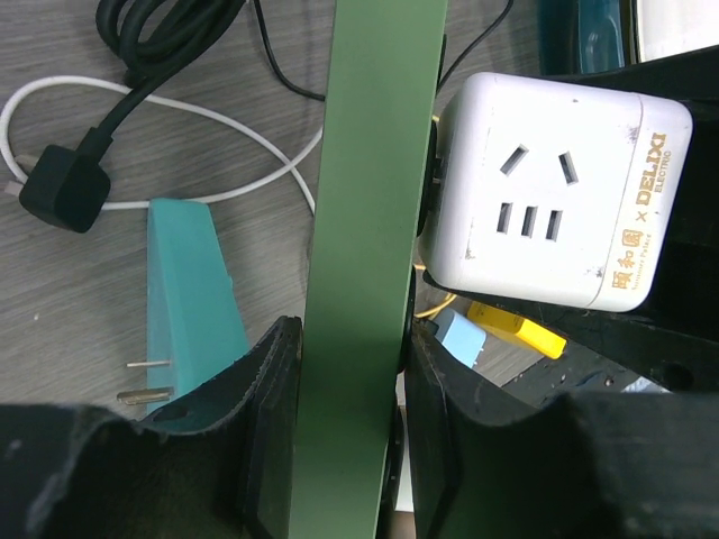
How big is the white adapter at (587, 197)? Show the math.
Actual size ≈ 5.9 cm
Endpoints: (440, 176), (669, 209)
Size in the image = √((669 - 440)² + (209 - 176)²) = 231 px
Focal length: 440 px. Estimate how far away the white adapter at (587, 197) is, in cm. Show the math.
Depth = focal length × actual size / size in the image = 440 × 5.9 / 231 = 11.2 cm
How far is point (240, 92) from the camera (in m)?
0.27
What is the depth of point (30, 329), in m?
0.23
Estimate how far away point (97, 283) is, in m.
0.25
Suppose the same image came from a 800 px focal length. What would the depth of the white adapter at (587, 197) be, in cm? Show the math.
Depth = focal length × actual size / size in the image = 800 × 5.9 / 231 = 20.4 cm
